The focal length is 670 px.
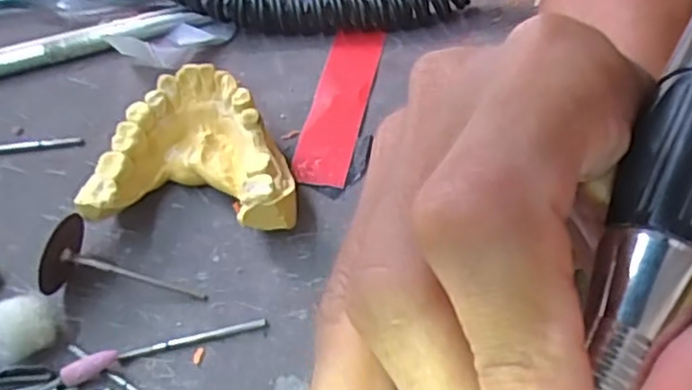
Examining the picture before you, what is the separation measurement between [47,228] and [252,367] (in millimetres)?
92

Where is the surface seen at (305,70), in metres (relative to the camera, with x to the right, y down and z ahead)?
(-0.016, -0.049, 0.271)

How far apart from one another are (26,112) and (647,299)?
24.6 cm

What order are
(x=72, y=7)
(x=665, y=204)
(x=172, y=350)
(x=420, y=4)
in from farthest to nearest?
(x=72, y=7) → (x=420, y=4) → (x=172, y=350) → (x=665, y=204)

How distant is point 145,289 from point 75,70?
11.2 centimetres

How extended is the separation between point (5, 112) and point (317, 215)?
134mm

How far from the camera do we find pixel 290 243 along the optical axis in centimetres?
22.5

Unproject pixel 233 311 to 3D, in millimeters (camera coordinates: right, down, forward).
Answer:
(-35, 36, 212)

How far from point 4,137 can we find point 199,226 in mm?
89

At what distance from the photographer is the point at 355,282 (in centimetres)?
10.7

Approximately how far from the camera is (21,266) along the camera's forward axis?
232 mm

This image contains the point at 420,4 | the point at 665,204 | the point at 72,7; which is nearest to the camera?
the point at 665,204

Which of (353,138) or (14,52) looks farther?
(14,52)

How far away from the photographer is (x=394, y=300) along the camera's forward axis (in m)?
0.10

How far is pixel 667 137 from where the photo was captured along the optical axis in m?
0.11

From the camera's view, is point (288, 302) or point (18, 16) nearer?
point (288, 302)

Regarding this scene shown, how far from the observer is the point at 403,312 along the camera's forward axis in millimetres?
101

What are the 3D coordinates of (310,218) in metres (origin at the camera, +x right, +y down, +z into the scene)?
(-0.012, 0.008, 0.229)

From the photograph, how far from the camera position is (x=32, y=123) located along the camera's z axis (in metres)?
0.27

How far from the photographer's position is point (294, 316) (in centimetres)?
20.8

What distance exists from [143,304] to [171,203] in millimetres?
39

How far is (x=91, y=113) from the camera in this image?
0.885 ft
